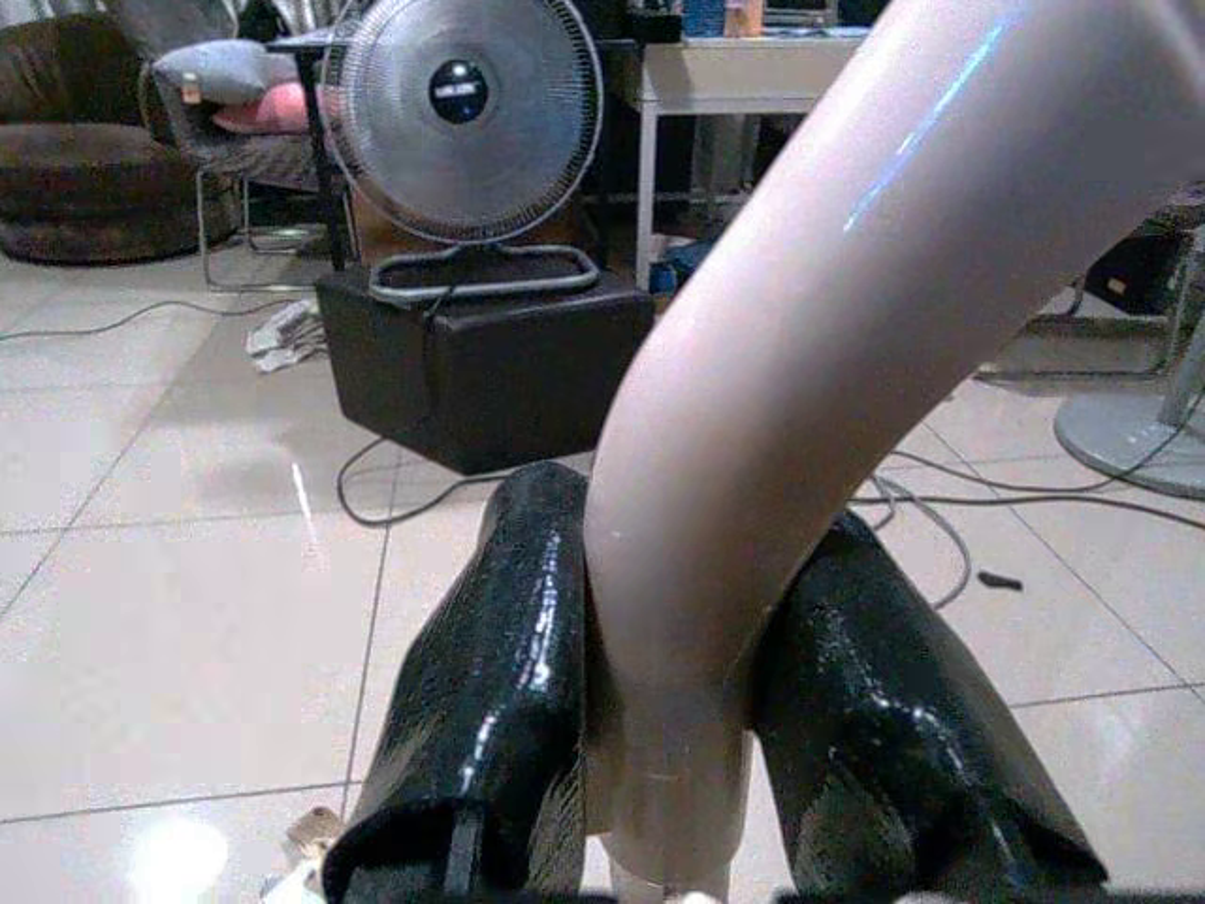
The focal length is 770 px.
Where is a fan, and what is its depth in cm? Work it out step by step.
Location: (462, 104)
Endpoints: (336, 152), (594, 152)
Size in the image = 594 − 336 = 258 px
Real size ≈ 39.9 cm
Depth = focal length × real size ÷ size in the image = 770 × 39.9 ÷ 258 = 119.1 cm
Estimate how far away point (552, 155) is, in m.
1.195
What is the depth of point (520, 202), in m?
1.216
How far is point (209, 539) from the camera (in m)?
1.183
